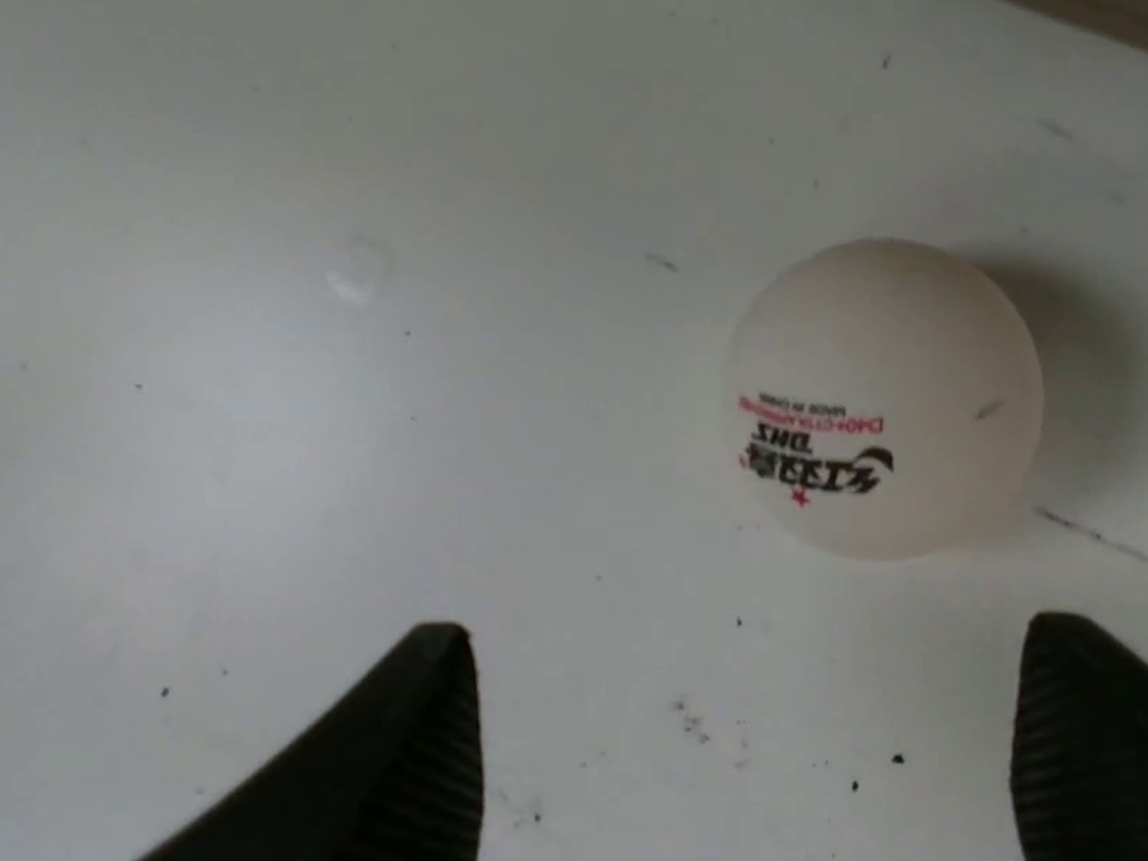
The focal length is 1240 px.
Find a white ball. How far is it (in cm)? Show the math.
Pixel: (886, 381)
Edge pixels: (884, 239), (884, 560)
Span in the image = 560 - 239 = 321 px
Actual span ≈ 4.0 cm
Depth = focal length · actual span / span in the image = 1240 · 4.0 / 321 = 15.5 cm
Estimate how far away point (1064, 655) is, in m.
0.104
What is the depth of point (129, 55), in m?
0.199
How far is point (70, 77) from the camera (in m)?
0.201
